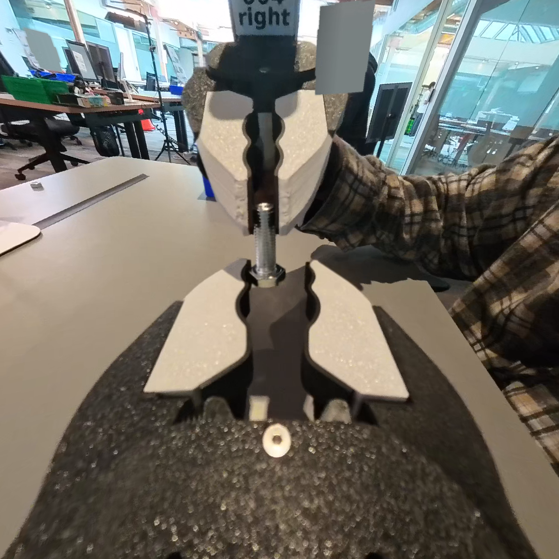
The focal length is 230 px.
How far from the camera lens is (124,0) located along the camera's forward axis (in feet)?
15.317

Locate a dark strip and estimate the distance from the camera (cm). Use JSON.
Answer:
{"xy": [93, 199], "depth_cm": 45.2}

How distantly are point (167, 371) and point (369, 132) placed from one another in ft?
6.150

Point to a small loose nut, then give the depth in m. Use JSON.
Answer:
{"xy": [36, 186], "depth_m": 0.466}

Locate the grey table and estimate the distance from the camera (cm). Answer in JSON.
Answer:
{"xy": [106, 287], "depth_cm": 26.9}

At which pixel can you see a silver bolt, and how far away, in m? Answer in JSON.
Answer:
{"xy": [265, 242], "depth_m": 0.105}

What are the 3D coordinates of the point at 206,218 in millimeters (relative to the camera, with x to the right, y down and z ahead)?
(-136, -114, 437)

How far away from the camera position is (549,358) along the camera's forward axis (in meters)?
0.218

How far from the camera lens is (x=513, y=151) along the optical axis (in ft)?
7.078

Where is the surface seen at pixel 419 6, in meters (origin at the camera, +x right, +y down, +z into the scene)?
(2.378, -4.644, 3.995)

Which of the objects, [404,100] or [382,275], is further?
[404,100]

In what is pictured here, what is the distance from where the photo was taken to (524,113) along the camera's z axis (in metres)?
2.082

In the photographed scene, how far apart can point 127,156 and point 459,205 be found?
4.238 metres

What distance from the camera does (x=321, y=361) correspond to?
71 millimetres

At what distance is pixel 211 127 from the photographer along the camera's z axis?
116mm

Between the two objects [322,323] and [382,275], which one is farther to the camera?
[382,275]

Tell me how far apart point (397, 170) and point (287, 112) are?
16.962 feet

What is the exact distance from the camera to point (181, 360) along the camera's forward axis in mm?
70

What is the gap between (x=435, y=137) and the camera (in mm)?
3504

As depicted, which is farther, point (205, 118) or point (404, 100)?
point (404, 100)

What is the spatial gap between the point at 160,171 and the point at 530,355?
0.788 metres
